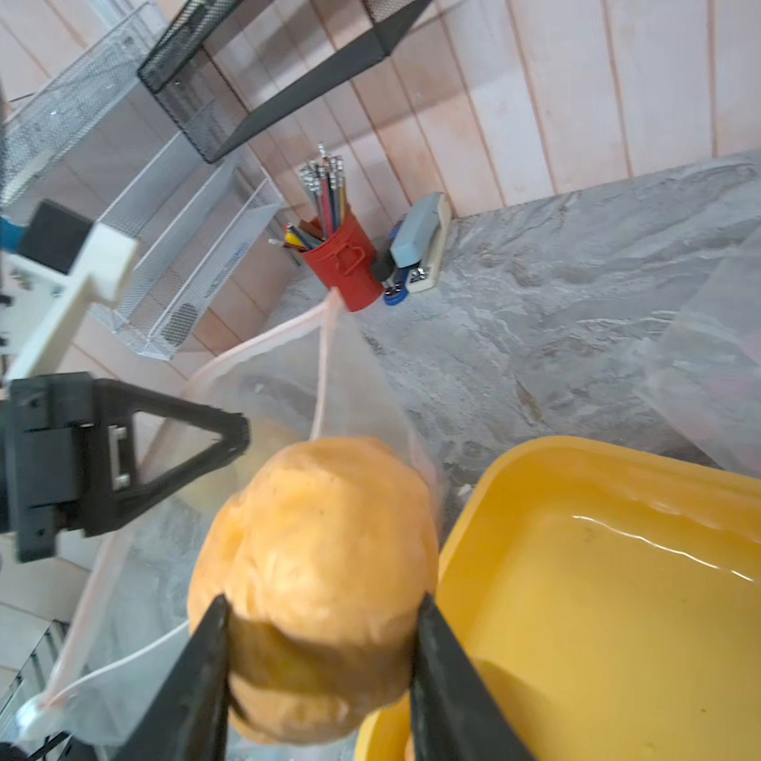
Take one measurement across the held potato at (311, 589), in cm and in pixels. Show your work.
Actual size ≈ 4.8 cm
Opposite edges: (198, 558), (416, 618)
Size in pixels = √((416 - 198)² + (618 - 558)²) = 226 px
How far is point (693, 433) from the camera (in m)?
0.297
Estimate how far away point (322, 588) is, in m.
0.073
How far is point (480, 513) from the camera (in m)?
0.285
